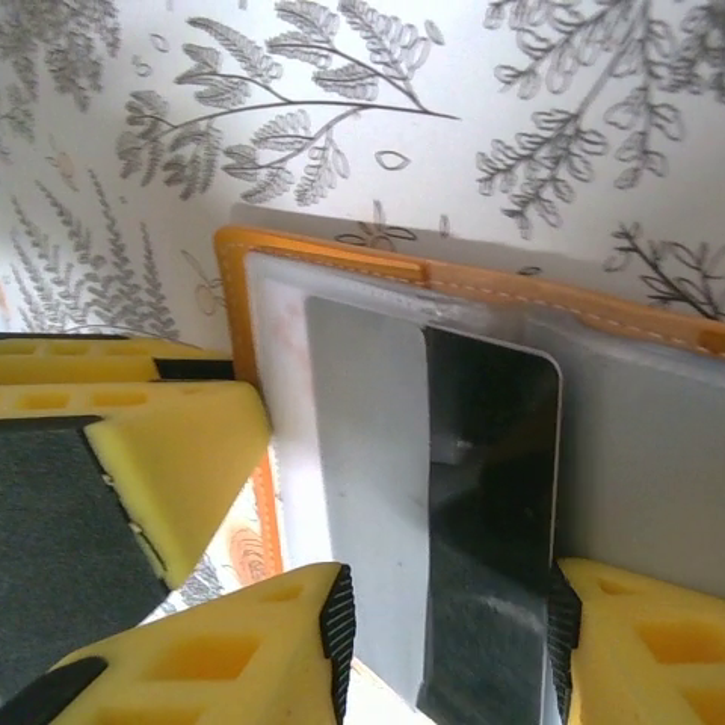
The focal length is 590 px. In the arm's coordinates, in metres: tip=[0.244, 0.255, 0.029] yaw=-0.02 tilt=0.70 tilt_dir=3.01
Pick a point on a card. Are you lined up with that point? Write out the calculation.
Card: pixel (485, 438)
Spot straight below the gripper: (475, 564)
Gap right in the image ≈ 0.001 m
Gap up in the image ≈ 0.024 m
Image right, in the arm's axes = (cos(yaw), sin(yaw)) = (cos(-0.02), sin(-0.02)) = (1.000, -0.020)
Image up, in the arm's axes = (-sin(yaw), cos(yaw)) = (0.020, 1.000)
Move = gap right * image right + gap up * image up = 0.001 * (1.000, -0.020) + 0.024 * (0.020, 1.000) = (0.001, 0.024) m
Target = tip + move = (0.244, 0.255) + (0.001, 0.024) = (0.245, 0.279) m
Length of the move = sqrt(0.001^2 + 0.024^2) = 0.024 m
Lined up (within 0.02 m)? 0.024 >= 0.02, so no
